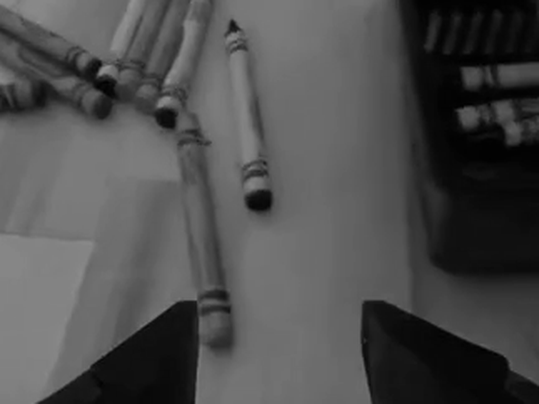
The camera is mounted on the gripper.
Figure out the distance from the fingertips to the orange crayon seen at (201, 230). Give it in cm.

That's about 5.6 cm.

